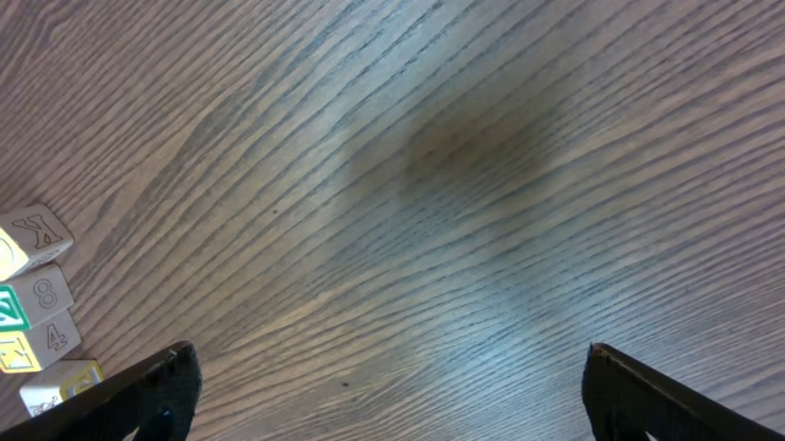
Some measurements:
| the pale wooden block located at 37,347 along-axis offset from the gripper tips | 119 millimeters |
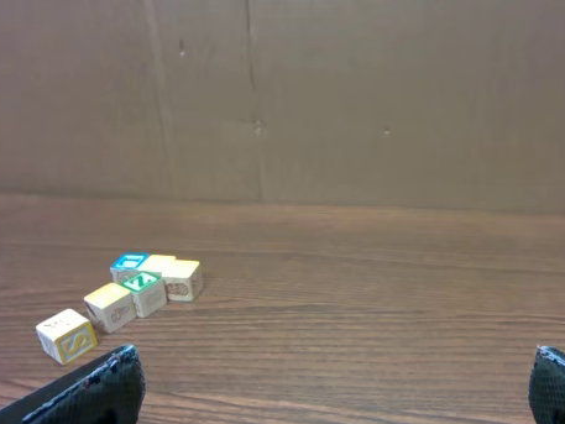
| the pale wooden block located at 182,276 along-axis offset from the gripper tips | 271 millimeters |
